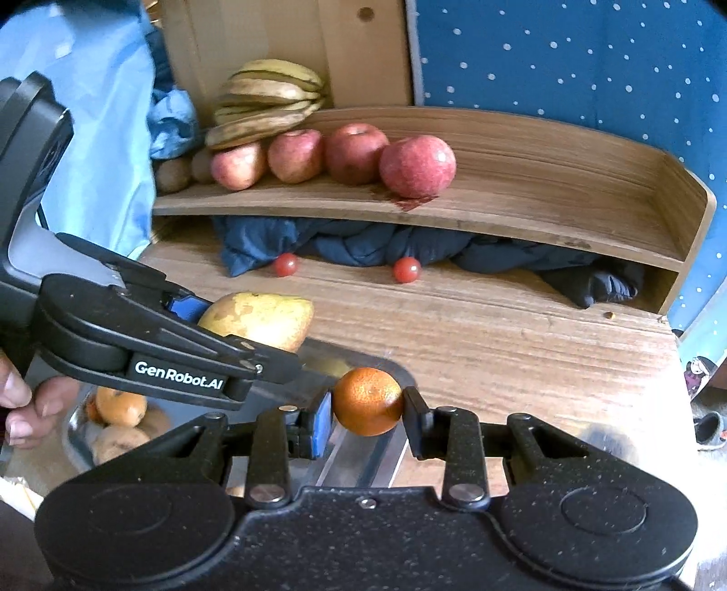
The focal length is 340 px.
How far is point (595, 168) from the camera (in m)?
0.275
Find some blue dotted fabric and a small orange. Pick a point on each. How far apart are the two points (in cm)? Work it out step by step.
Blue dotted fabric: at (480, 44), depth ≈ 23.8 cm
Small orange: at (367, 397), depth ≈ 12.9 cm
Difference in the image plane ≈ 31.2 cm
Depth difference = 23.8 - 12.9 = 10.9 cm
Straight-line distance = √(difference in the image plane² + depth difference²) = √(31.2² + 10.9²) = 33.0 cm
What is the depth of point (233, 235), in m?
0.362
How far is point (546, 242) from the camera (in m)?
0.255
